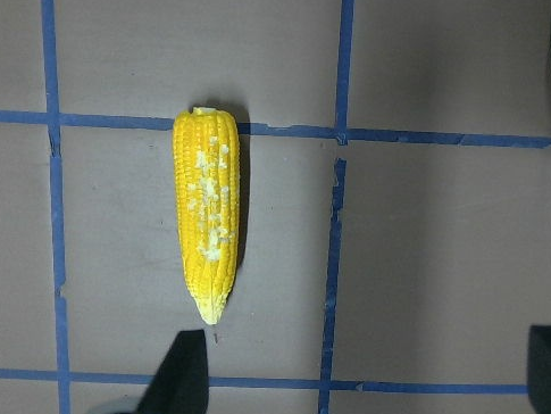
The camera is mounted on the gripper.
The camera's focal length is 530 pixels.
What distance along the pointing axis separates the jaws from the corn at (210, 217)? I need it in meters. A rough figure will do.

0.24 meters.

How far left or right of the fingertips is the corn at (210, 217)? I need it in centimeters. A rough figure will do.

Left: 10 centimeters.

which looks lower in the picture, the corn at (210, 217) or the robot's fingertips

The robot's fingertips.

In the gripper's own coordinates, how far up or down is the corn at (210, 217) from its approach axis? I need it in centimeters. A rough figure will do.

Down: 2 centimeters.

